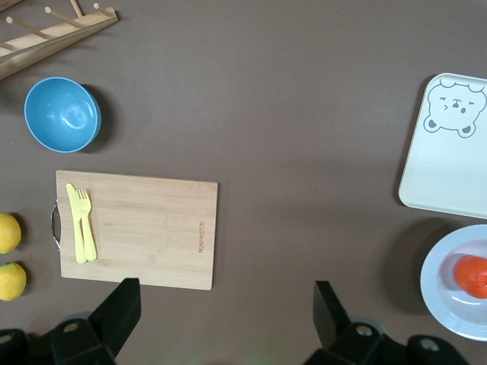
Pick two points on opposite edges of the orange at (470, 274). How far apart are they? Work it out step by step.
Physical size ≈ 7.9 cm
Edge pixels: (470, 255), (470, 295)
Size in pixels = 295 − 255 = 40 px
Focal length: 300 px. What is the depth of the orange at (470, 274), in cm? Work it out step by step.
Depth = focal length × physical size ÷ size in pixels = 300 × 7.9 ÷ 40 = 59.2 cm
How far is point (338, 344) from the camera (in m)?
0.10
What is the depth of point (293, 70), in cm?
56.4
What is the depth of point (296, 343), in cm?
67.7
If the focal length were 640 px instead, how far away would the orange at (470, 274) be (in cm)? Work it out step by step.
Depth = focal length × physical size ÷ size in pixels = 640 × 7.9 ÷ 40 = 126.4 cm
